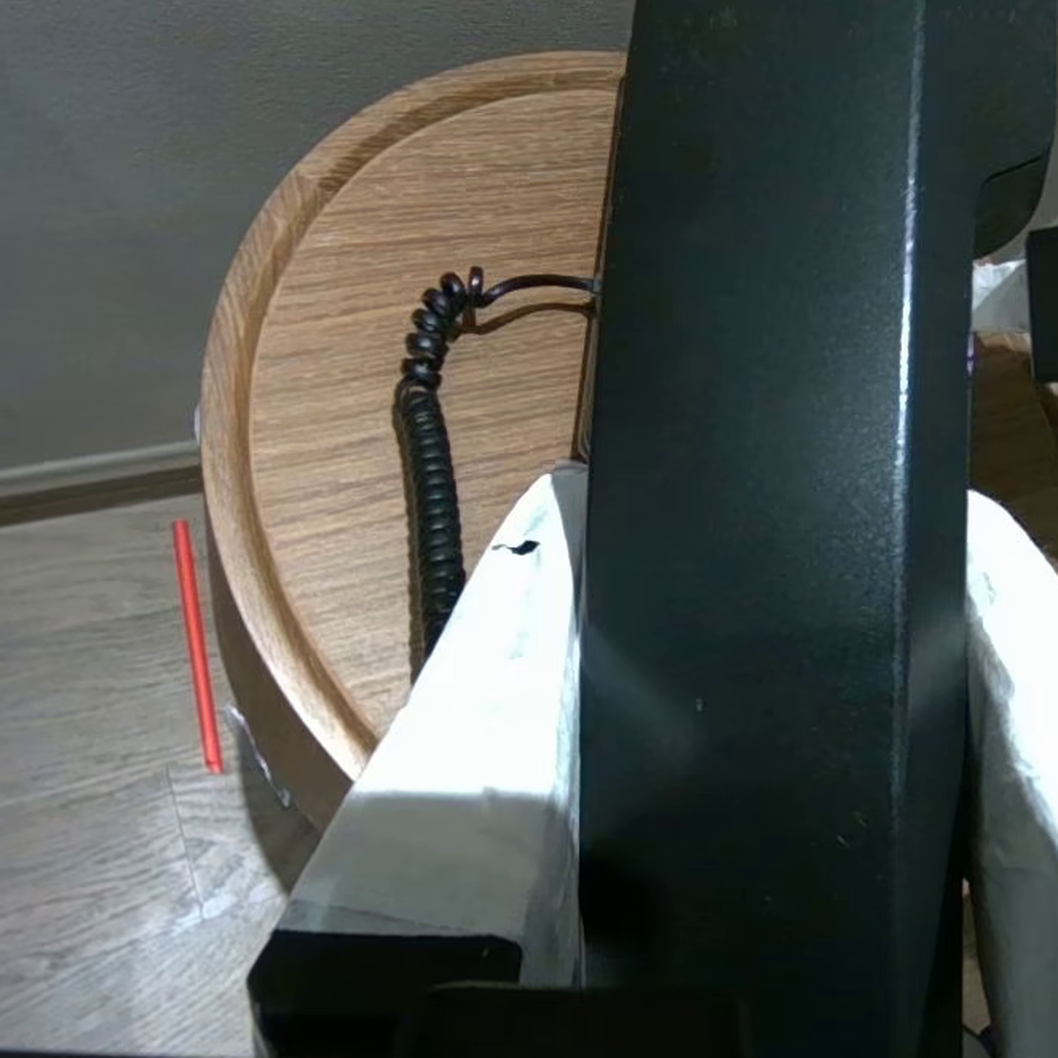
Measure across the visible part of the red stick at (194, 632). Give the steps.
Actual size ≈ 24.7 cm
Endpoints: (179, 520), (214, 773)
Apparent size = sqrt((214 - 179)^2 + (773 - 520)^2) = 255 px
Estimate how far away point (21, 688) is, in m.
0.90
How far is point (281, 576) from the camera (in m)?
0.37
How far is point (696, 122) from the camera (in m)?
0.10
